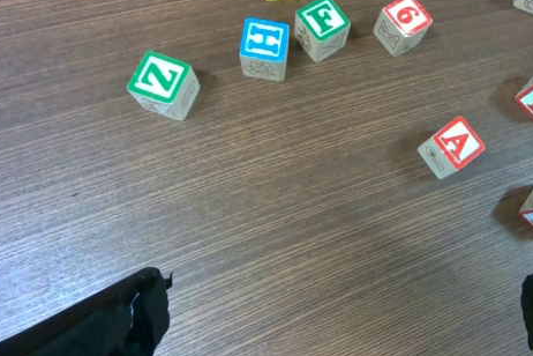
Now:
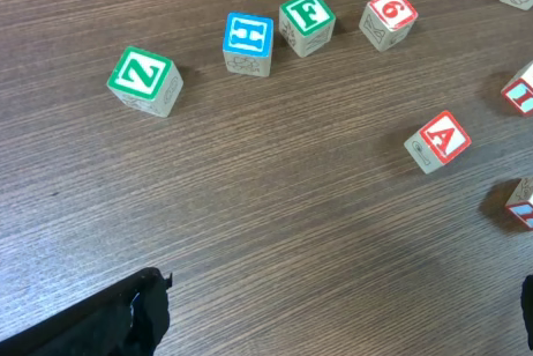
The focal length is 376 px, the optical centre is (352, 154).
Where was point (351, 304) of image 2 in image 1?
[363, 308]
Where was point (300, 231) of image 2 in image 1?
[313, 235]
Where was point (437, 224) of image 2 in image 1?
[450, 230]
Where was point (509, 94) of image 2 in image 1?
[523, 100]
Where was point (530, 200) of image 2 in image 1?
out of view
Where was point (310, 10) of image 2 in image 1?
[326, 16]
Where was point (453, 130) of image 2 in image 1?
[468, 135]
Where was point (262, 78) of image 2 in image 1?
[277, 82]
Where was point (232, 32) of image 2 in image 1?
[249, 37]
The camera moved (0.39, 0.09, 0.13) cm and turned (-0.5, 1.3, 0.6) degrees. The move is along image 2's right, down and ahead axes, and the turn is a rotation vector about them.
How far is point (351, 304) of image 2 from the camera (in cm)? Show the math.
Same point in image 1: (363, 308)
Lens distortion: small
Corrected for the turn = (363, 308) rotated by (0.5, -1.3, -0.6) degrees = (356, 304)
Parallax in x = 356 - 351 = 5 px, too small to triangulate
Estimated depth ~ 24.8 cm
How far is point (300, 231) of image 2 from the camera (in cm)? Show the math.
Same point in image 1: (313, 235)
Lens distortion: small
Corrected for the turn = (313, 235) rotated by (0.5, -1.3, -0.6) degrees = (305, 232)
Parallax in x = 305 - 300 = 5 px, too small to triangulate
Estimated depth ~ 25.4 cm
